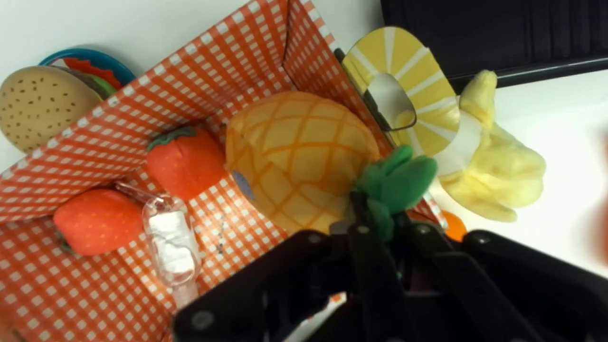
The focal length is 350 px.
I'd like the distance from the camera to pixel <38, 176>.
0.211 metres
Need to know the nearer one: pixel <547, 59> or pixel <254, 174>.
Pixel <254, 174>
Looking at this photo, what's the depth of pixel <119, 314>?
0.285 metres
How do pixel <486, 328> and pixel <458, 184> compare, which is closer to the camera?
Pixel <486, 328>
